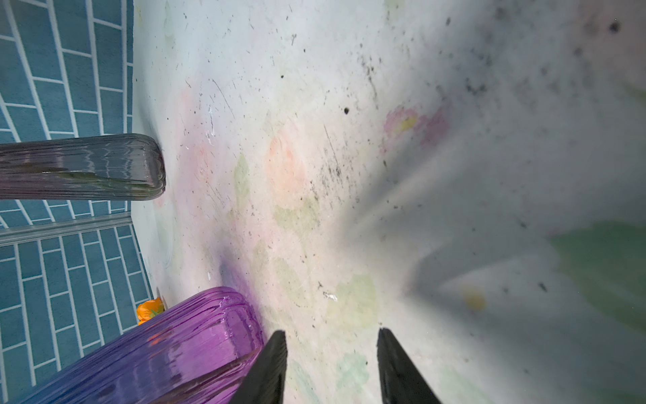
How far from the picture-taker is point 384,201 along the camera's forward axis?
0.111 metres

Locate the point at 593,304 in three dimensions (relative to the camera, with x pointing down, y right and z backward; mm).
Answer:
(27, 81, -68)

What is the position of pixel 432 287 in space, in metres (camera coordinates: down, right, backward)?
(0.032, 0.047, -0.101)

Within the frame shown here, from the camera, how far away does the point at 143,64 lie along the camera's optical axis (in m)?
0.374

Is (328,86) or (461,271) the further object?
(328,86)

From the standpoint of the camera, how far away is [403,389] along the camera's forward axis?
6.4 centimetres

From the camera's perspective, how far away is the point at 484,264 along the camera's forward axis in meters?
0.086

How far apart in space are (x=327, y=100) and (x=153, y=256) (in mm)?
687

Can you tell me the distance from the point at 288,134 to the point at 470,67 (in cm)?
10.4

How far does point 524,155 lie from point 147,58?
47.9 cm

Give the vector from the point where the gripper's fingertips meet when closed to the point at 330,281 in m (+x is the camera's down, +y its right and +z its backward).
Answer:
(-0.007, 0.003, -0.050)

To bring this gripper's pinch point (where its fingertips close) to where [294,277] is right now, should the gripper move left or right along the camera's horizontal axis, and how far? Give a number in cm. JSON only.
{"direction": "left", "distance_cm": 2.3}

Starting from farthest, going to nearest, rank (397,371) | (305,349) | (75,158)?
1. (75,158)
2. (305,349)
3. (397,371)

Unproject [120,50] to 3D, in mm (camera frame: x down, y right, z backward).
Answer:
(-277, -385, -427)

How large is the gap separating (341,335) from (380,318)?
0.037 metres

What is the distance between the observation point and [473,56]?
79 mm

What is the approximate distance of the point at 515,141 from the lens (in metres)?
0.075

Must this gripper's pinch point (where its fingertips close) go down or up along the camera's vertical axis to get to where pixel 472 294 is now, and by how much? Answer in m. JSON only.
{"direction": "up", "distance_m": 0.019}

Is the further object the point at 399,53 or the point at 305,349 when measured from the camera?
the point at 305,349

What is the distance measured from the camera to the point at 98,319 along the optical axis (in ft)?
2.131

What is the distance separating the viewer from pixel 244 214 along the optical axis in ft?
0.691

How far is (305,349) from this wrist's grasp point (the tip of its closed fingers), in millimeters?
97

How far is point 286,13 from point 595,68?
0.464 ft

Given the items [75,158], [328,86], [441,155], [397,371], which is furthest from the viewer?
[75,158]

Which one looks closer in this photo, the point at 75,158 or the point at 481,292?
the point at 481,292

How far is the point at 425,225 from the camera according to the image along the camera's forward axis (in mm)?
99

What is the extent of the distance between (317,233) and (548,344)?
11.0cm
